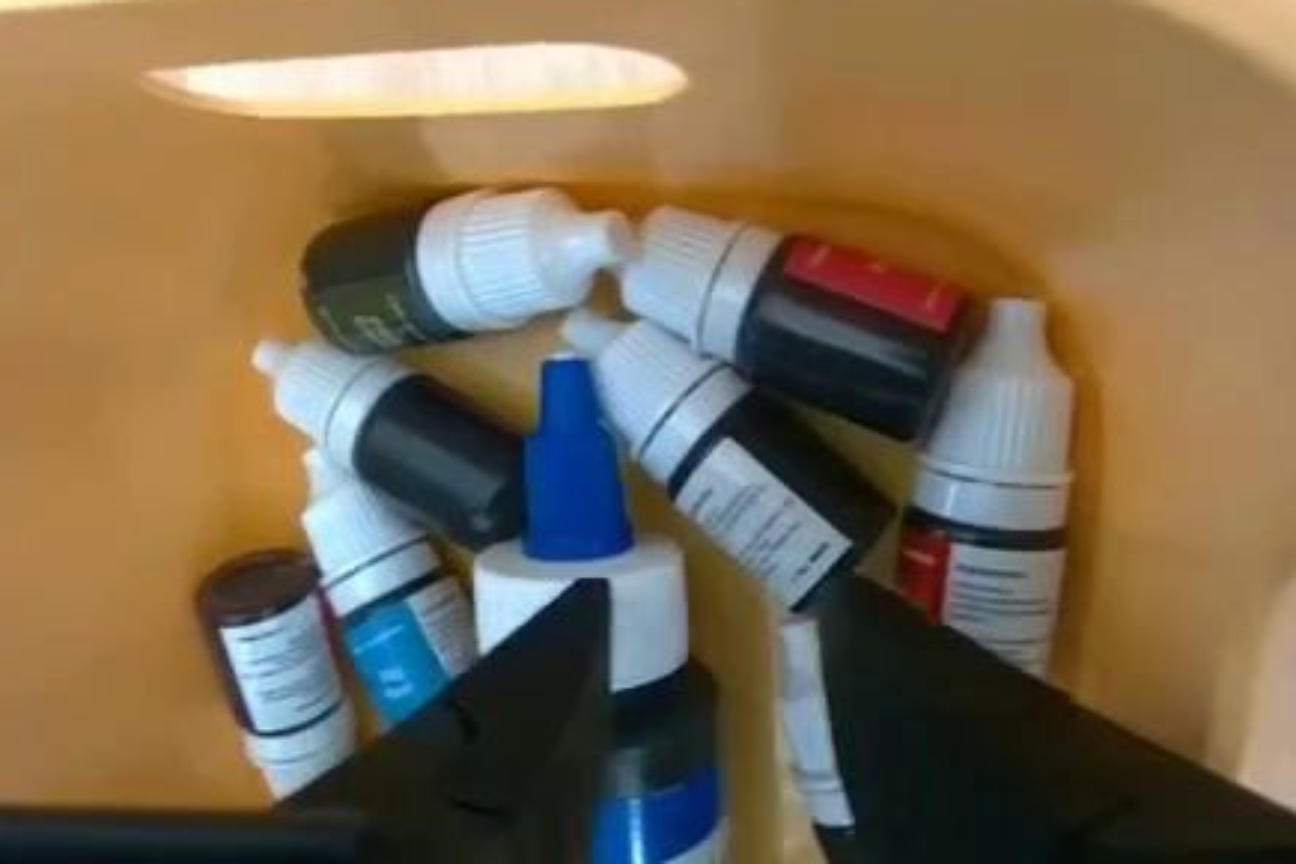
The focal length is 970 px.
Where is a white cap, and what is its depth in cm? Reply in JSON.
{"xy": [510, 248], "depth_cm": 11.3}
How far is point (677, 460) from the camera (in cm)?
11.5
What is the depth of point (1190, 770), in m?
0.063
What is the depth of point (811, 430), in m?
0.116
